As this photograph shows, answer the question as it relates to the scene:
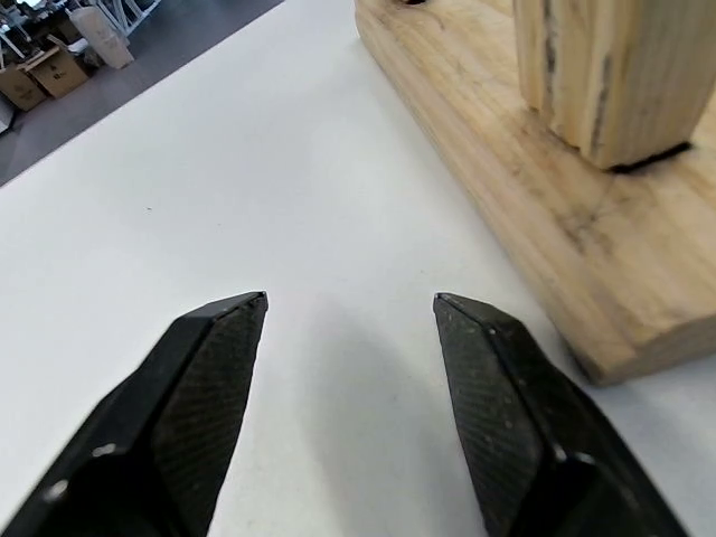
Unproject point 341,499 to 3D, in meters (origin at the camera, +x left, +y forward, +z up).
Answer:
(0.004, 0.088, -0.055)

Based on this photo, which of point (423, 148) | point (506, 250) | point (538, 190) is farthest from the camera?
point (423, 148)

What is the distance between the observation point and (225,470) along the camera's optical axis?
7.3cm

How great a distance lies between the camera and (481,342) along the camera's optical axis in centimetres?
6.7

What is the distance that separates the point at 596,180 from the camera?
7.8cm

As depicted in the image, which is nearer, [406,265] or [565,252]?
[565,252]

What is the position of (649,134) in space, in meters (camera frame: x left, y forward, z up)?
(-0.060, 0.070, 0.031)

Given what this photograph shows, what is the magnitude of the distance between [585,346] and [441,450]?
0.141 feet

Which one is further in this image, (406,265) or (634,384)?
(406,265)

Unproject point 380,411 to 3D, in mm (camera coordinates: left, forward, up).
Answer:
(-6, 96, -35)

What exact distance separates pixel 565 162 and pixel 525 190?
11mm

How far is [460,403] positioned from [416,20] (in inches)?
6.75

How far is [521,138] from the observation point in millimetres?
93

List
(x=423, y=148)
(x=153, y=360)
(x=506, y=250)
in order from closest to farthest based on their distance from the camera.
(x=153, y=360) < (x=506, y=250) < (x=423, y=148)

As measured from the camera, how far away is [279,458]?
9.7 centimetres

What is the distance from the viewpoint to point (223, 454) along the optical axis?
71mm

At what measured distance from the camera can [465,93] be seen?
0.114 meters

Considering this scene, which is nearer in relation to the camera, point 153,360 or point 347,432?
point 153,360

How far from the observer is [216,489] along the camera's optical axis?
6.9 centimetres

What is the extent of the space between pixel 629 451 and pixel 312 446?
73 millimetres

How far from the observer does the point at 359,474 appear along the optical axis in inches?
3.51

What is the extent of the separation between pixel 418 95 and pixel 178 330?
5.27 inches
